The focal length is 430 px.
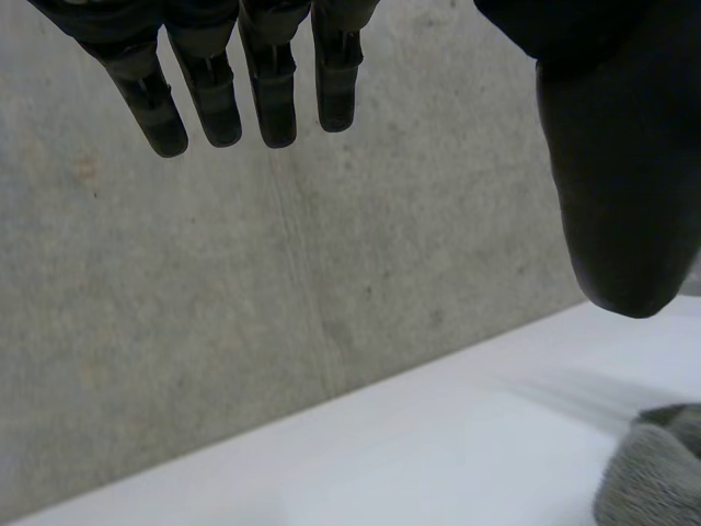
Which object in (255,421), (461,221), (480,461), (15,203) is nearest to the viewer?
(480,461)

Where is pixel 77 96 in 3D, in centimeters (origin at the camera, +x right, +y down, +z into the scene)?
(-35.0, -21.7, 54.4)

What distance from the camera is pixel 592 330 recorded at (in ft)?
2.433

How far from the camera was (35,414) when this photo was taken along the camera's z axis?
53.8 centimetres

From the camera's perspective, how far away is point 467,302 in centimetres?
77.2

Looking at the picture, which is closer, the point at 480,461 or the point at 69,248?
the point at 480,461

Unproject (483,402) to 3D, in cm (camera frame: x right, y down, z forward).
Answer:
(17.6, 18.1, 57.1)

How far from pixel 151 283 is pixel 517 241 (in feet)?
2.071

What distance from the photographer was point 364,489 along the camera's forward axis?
1.431 feet

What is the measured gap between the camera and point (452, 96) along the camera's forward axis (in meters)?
0.748

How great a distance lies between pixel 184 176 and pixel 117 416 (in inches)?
13.26

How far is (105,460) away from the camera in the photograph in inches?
22.36

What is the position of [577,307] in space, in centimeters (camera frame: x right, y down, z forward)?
(45.3, 8.2, 85.7)

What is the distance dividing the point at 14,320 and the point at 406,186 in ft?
1.904

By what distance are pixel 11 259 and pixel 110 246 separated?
109 mm

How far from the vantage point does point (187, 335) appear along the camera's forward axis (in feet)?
1.974

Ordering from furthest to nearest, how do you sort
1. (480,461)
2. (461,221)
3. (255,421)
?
(461,221)
(255,421)
(480,461)

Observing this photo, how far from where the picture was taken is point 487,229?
78.3 cm

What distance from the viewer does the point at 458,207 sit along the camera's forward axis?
0.759 meters

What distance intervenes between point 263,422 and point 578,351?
0.500 m

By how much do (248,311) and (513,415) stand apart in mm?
384

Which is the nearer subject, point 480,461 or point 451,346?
point 480,461

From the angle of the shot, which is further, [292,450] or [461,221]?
[461,221]
